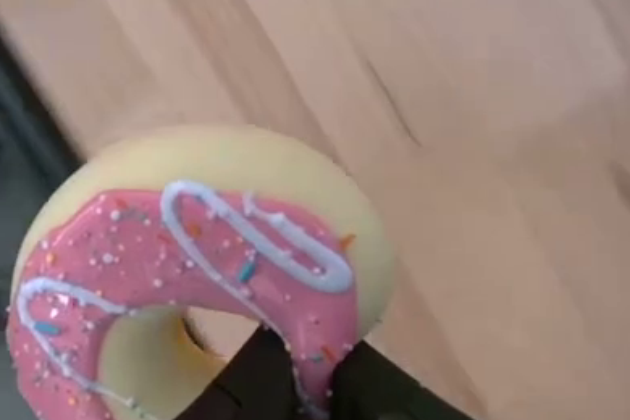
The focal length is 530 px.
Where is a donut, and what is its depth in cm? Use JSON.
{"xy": [210, 217], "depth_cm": 8.0}
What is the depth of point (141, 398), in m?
0.101
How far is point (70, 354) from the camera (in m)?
0.094
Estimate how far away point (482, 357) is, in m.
0.211
